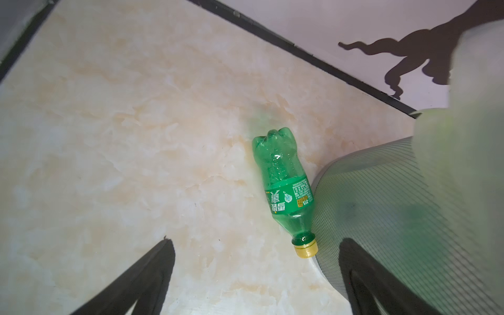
**Question:** In centimetres, what are the coordinates of the green bottle in a camera-aligned frame (x right, y up, z backward) whose origin is the gripper's fingertip point?
**Answer:** [4.2, 0.4, -12.6]

